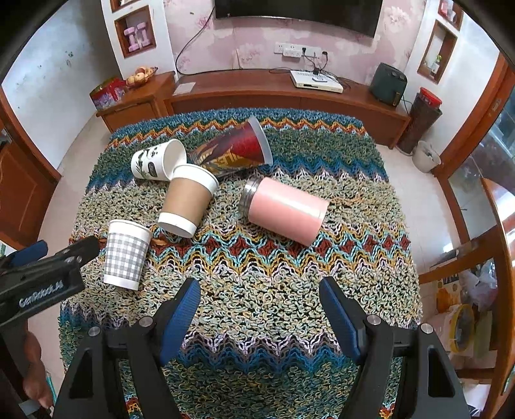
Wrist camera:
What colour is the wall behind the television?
Pale pink

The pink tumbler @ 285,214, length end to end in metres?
0.104 metres

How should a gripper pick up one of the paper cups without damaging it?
Grip gently around its side

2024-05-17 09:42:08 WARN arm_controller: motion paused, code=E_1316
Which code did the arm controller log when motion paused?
E_1316

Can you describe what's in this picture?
Several cups and a tumbler lie on a patterned cloth in front of a low wooden cabinet, with black robotic gripper parts in the foreground.

